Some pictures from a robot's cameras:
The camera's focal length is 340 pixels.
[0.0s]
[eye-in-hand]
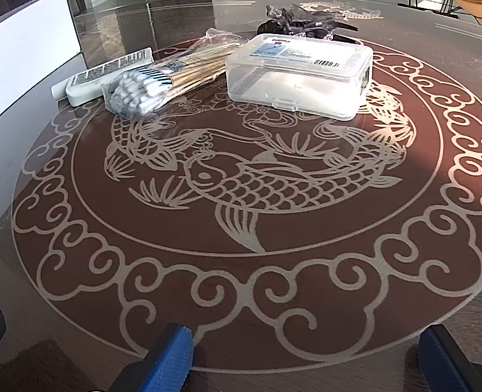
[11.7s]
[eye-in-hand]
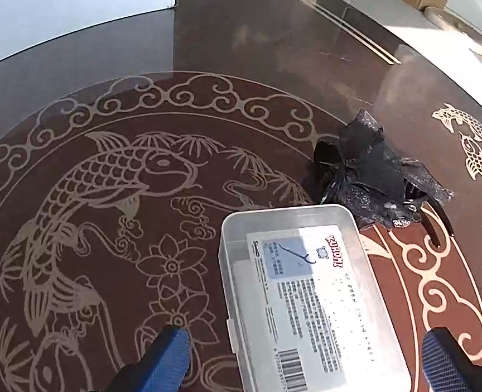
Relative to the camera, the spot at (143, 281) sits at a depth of 14.7 centimeters.
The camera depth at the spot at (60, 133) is 20.2 centimeters.
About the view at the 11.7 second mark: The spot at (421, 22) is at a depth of 196.2 centimeters.
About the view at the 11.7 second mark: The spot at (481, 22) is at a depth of 192.2 centimeters.
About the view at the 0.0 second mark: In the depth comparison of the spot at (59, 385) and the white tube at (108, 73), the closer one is the spot at (59, 385).
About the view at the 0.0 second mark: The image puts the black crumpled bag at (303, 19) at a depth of 27.1 centimeters.
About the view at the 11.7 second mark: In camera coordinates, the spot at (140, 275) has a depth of 14.9 centimeters.
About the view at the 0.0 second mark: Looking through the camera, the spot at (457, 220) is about 14.0 centimeters away.
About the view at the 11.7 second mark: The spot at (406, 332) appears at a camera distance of 13.8 centimeters.
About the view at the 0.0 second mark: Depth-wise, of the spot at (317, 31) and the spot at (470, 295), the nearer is the spot at (470, 295).
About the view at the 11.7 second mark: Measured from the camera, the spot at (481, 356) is 12.9 centimeters away.
